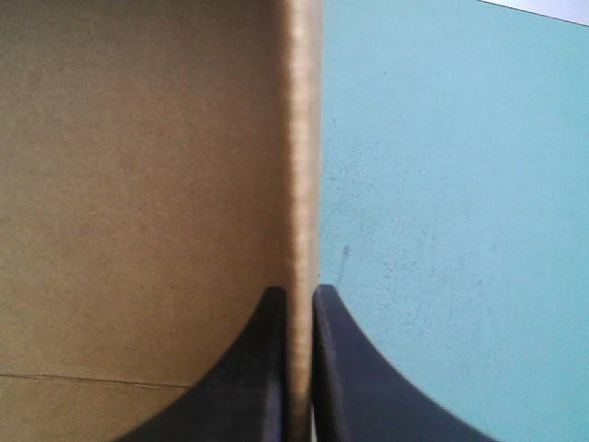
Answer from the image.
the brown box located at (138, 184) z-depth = 164 mm
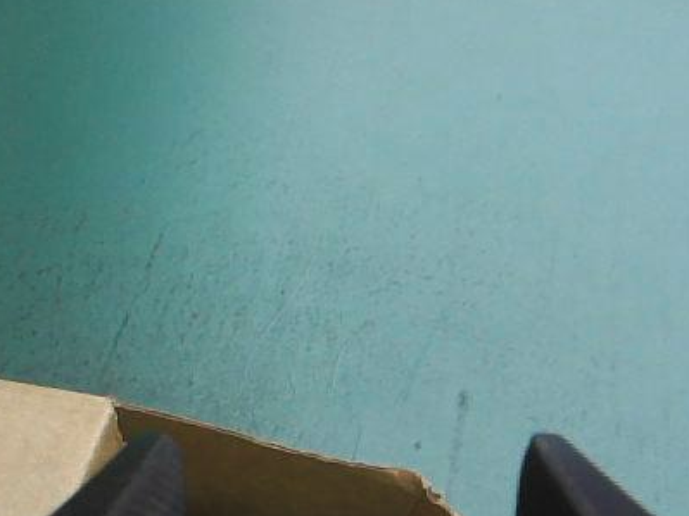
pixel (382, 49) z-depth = 587 mm
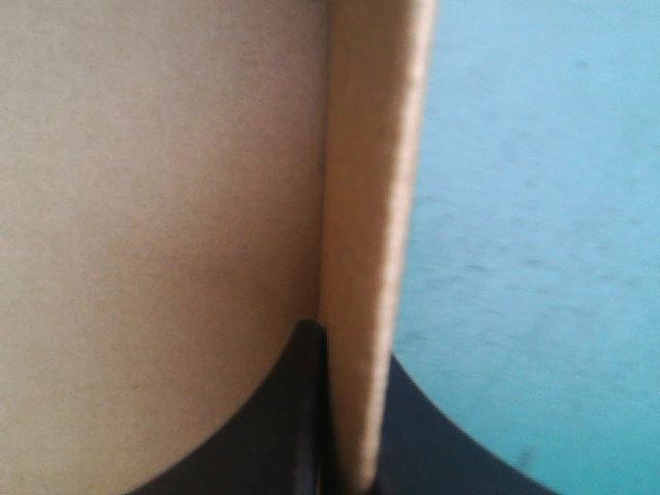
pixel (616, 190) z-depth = 183 mm
